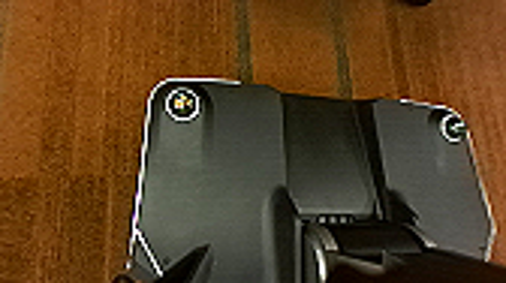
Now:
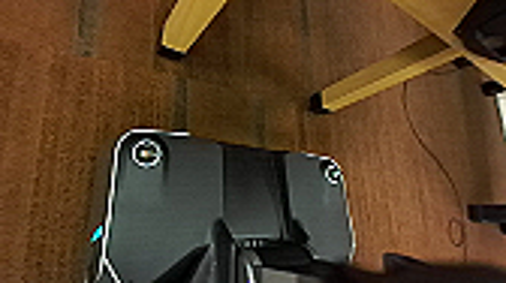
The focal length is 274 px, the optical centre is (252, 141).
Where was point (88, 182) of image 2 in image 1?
hidden
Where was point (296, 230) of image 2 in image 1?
[394, 205]
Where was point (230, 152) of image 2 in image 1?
[292, 100]
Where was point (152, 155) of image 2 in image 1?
[190, 106]
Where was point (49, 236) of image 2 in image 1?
[113, 205]
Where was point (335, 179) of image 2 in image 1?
[456, 135]
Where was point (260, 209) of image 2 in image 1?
[339, 176]
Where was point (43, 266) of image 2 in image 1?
[110, 235]
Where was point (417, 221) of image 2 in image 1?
out of view
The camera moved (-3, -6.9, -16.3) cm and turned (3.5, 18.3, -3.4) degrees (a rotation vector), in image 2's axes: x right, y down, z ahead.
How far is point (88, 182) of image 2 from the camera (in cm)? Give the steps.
Same point in image 1: hidden, so can't triangulate
Depth: about 72.7 cm
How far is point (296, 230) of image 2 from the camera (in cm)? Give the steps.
Same point in image 1: (394, 205)
Lens distortion: small
With the camera's turn undone = (394, 205) rotated by (-3.5, -18.3, 3.4) degrees = (293, 221)
Parallax in y = 221 - 230 = -9 px, too small to triangulate
Depth: about 68.9 cm
